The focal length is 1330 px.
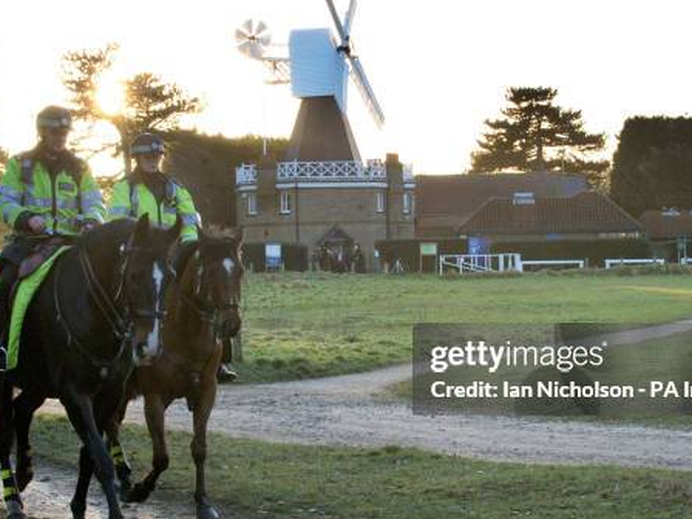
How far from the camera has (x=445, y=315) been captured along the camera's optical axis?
36947 mm

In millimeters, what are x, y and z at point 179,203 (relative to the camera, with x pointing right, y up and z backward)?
(-1461, 496, -11653)

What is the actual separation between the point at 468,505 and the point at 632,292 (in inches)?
1487

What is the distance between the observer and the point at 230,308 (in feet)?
34.6

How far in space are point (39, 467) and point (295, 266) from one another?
65.9 metres

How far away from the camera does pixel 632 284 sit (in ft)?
176

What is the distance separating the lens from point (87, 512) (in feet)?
35.9

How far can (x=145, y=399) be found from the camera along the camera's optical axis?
10945 mm

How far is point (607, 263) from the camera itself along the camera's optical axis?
72958 mm

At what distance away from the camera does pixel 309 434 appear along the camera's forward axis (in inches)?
634

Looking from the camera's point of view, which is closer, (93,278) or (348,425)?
(93,278)

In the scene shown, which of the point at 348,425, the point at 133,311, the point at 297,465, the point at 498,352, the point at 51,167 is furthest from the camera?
the point at 498,352

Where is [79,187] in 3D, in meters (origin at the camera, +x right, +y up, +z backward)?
(-2.15, 0.58, -10.69)

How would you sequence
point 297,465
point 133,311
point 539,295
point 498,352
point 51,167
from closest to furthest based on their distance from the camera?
point 133,311, point 51,167, point 297,465, point 498,352, point 539,295

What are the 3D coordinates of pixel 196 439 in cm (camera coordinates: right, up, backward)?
(-123, -149, -1094)

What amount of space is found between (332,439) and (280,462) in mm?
2528

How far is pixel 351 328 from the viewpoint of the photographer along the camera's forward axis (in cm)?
3407

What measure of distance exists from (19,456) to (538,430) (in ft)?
24.7

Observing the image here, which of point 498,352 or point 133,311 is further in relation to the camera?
point 498,352

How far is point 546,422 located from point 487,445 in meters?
2.35

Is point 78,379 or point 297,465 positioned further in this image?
point 297,465

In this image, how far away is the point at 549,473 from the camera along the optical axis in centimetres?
1191

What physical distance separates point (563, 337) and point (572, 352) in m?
2.82
